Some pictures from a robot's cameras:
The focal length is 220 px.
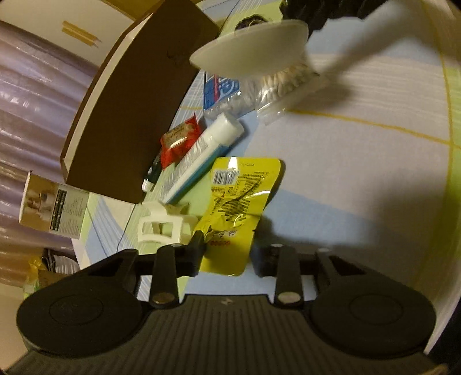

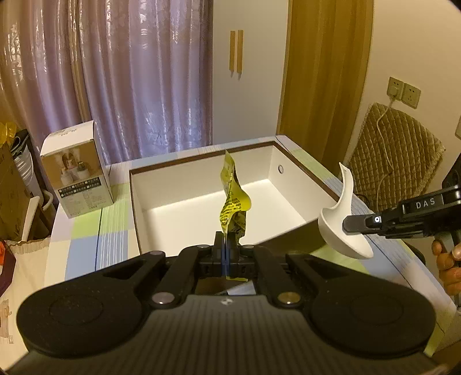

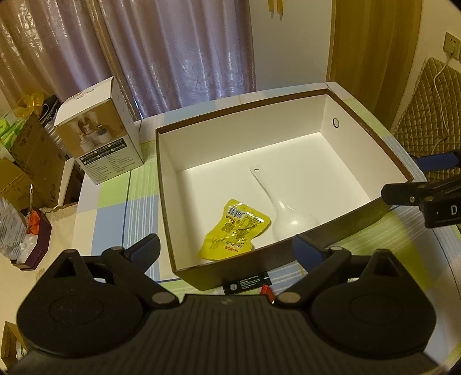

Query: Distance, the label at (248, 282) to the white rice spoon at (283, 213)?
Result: 12.6 cm
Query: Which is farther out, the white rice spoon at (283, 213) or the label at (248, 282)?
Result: The white rice spoon
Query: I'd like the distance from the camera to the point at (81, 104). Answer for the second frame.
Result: 107.0 cm
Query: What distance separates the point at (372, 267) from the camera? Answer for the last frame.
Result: 6.8 cm
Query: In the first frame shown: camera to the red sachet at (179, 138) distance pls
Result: 24.0 cm
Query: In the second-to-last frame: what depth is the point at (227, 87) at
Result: 114.0 cm
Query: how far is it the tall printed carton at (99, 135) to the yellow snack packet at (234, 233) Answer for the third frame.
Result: 31.2 cm
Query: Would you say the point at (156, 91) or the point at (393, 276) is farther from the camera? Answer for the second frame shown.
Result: The point at (156, 91)
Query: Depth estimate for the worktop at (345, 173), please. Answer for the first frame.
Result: 13.7 cm
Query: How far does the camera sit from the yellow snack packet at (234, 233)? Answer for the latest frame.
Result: 31.7 cm
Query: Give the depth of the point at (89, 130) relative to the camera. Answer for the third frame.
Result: 34.1 cm
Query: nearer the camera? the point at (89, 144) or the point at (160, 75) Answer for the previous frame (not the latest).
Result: The point at (89, 144)
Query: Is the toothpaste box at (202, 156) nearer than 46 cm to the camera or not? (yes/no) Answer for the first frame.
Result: Yes
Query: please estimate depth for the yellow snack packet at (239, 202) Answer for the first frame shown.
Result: 17.3 cm
